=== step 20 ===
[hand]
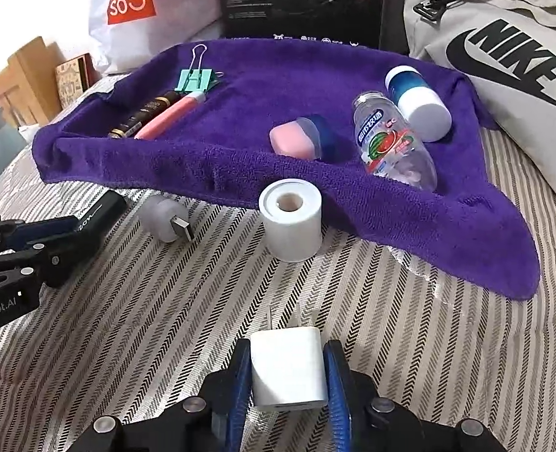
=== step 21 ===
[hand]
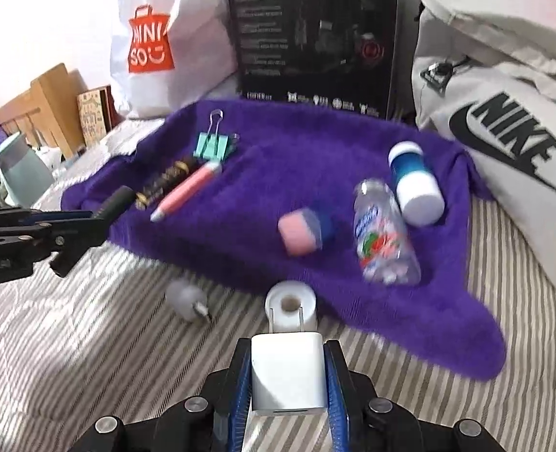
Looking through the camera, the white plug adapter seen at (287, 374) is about 93 millimetres away.
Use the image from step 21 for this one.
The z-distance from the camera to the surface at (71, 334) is 191 millimetres.
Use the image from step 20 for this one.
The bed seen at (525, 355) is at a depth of 102 millimetres.
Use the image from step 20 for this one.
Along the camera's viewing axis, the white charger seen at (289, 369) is 93 millimetres out.
